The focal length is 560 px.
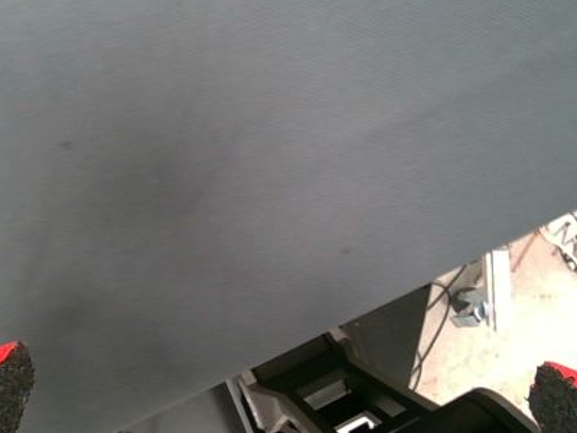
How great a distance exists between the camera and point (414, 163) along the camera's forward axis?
194 millimetres

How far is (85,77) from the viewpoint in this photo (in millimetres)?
146

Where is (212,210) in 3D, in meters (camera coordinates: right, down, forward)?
(-0.023, -0.002, 0.169)

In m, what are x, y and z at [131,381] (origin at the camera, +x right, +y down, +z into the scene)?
(-0.049, 0.052, 0.170)

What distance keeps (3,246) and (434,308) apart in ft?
4.386

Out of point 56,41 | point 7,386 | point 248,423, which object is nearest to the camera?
point 7,386

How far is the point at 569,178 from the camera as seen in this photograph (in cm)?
22.4

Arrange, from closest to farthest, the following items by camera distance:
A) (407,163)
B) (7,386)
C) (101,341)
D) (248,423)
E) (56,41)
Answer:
(7,386)
(56,41)
(101,341)
(407,163)
(248,423)

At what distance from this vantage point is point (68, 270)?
0.508 ft

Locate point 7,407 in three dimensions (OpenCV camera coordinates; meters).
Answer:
(-0.044, 0.030, 0.083)

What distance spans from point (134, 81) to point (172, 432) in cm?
79.4

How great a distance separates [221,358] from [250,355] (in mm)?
10

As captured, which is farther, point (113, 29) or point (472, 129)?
point (472, 129)

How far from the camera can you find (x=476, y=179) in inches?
8.11

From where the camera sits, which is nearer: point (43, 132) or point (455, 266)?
point (43, 132)

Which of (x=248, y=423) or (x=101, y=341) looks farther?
(x=248, y=423)

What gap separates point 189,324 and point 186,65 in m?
0.078

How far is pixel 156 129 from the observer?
15.6 cm

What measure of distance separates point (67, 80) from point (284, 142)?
0.065 metres

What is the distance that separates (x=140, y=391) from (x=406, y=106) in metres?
0.125

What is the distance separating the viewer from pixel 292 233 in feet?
0.596

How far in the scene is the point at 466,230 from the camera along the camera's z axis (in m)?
0.209

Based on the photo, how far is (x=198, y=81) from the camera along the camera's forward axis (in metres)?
0.158
